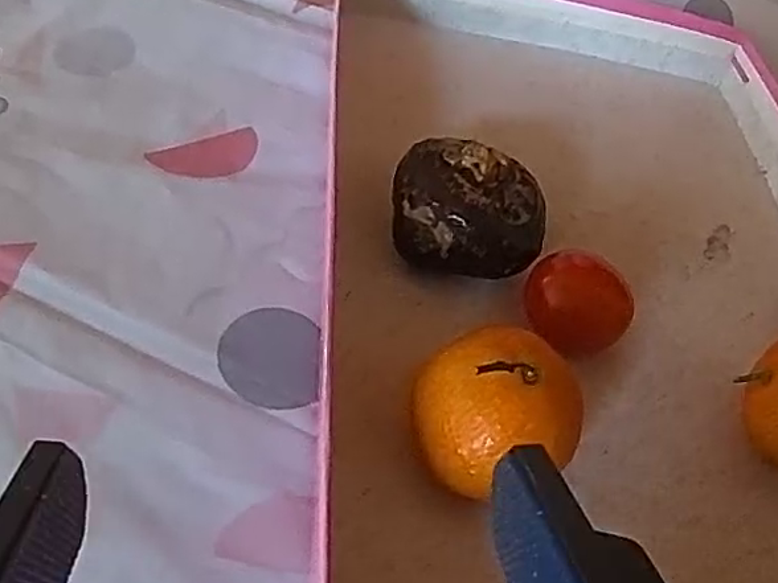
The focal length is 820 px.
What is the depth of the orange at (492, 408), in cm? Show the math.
Real span ≈ 3.9 cm
Endpoints: (417, 440), (575, 374)
Span in the image = √((575 - 417)² + (440 - 374)²) = 171 px
Distance from the camera = focal length · real span / span in the image = 820 · 3.9 / 171 = 18.7 cm
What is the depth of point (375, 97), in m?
0.286
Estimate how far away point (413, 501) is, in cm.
18.5
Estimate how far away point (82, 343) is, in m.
0.205
